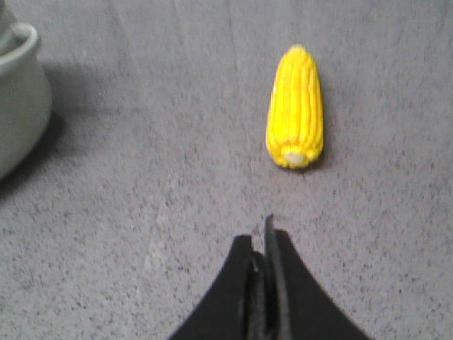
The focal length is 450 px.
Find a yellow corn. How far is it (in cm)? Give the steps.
Position in the image: (296, 109)
Endpoints: (269, 107), (322, 107)
Size in pixels = 322 - 269 = 53 px
True size ≈ 4.9 cm
Depth = focal length * true size / size in pixels = 450 * 4.9 / 53 = 41.6 cm
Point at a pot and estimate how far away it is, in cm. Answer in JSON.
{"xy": [8, 96], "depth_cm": 37.9}
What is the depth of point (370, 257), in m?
0.34
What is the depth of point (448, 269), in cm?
32.3
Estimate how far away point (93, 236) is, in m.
0.37
